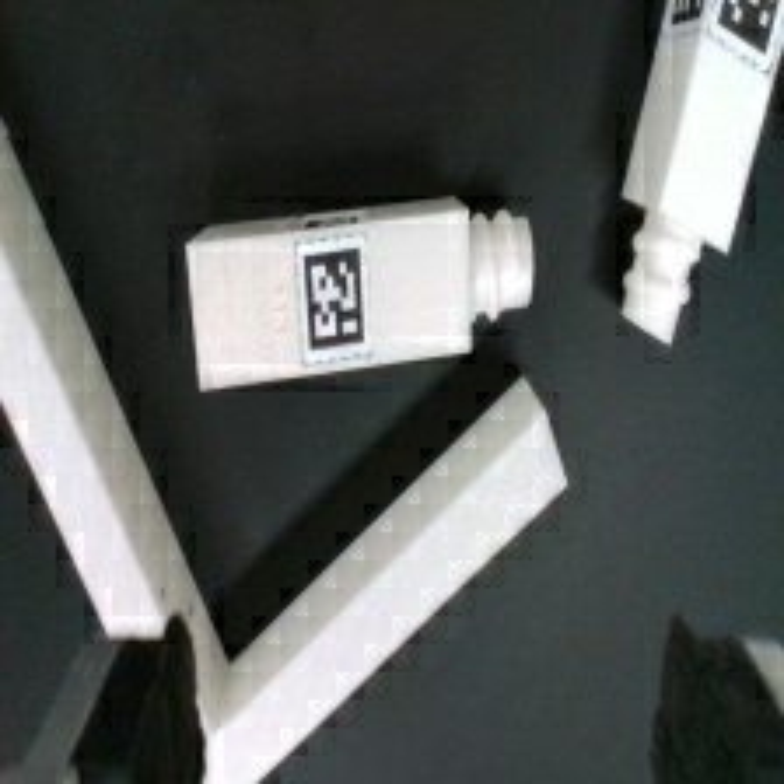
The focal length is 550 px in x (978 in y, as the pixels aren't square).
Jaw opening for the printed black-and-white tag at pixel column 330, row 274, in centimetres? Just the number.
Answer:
2.3
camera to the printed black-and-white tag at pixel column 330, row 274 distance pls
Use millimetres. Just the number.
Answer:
200
